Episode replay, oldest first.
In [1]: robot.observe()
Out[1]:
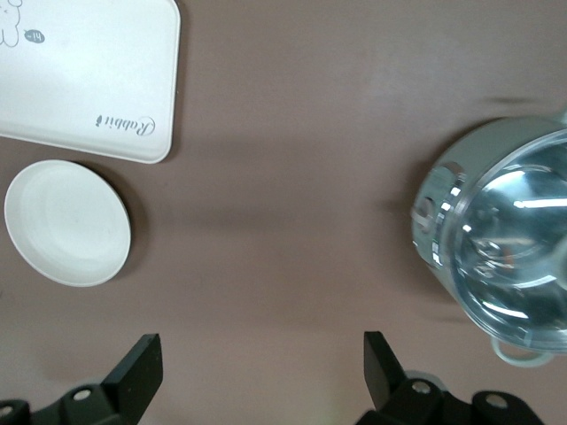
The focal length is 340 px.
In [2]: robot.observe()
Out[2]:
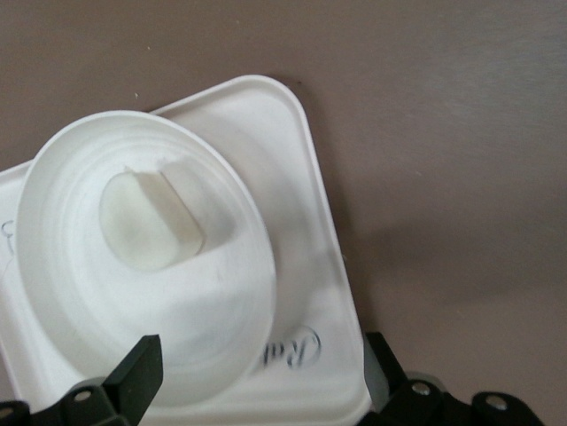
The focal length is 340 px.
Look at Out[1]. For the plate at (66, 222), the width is 19.8 cm.
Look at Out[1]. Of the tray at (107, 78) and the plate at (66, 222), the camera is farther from the plate.
